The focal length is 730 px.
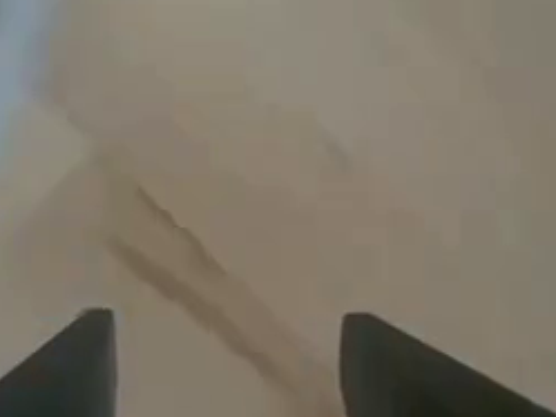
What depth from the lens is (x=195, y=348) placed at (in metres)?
0.21

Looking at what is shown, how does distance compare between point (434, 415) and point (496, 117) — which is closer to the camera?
point (434, 415)

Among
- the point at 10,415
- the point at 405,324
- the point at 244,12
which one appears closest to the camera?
the point at 10,415

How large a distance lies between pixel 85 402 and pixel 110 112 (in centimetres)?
13.8

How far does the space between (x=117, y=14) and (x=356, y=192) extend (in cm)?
8.4

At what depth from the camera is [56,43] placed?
192mm

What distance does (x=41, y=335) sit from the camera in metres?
0.20

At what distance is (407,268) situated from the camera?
219 millimetres

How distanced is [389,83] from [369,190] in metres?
0.03

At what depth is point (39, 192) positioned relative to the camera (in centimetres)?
19.6

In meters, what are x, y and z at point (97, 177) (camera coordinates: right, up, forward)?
(-0.051, 0.009, 0.198)

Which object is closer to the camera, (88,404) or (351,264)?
(88,404)

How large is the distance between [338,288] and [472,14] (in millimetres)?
85

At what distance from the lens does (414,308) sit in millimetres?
221

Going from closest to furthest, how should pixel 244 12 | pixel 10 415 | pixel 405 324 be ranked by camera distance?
pixel 10 415, pixel 244 12, pixel 405 324

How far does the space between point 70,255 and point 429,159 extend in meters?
0.11

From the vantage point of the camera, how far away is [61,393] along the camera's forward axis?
7.4 cm

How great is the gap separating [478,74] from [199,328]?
0.11 m

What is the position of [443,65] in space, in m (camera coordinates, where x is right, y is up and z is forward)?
(0.045, 0.040, 0.211)

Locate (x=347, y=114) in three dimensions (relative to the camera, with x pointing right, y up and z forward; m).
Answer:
(0.019, 0.026, 0.210)

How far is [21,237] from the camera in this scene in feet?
0.65

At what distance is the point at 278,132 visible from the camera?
0.21 metres
